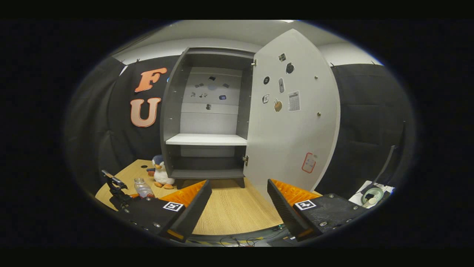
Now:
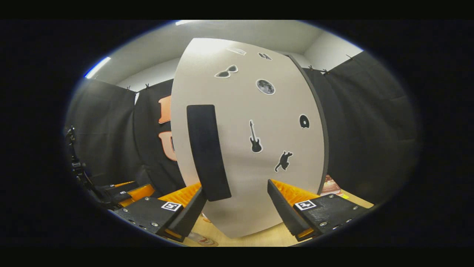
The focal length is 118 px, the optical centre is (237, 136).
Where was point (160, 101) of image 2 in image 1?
[142, 73]
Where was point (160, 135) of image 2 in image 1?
[132, 102]
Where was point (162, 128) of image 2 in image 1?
[136, 96]
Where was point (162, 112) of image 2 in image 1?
[141, 83]
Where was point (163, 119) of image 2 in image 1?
[139, 88]
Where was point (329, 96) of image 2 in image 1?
hidden
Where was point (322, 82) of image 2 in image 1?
hidden
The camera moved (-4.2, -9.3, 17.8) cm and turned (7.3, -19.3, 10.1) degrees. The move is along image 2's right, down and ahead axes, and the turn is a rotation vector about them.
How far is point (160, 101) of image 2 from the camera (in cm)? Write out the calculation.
In image 1: (142, 73)
Lens distortion: too large to triangulate
Depth by eye ≈ 79.0 cm
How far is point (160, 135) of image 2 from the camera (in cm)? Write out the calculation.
In image 1: (132, 102)
Lens distortion: too large to triangulate
Depth by eye ≈ 80.6 cm
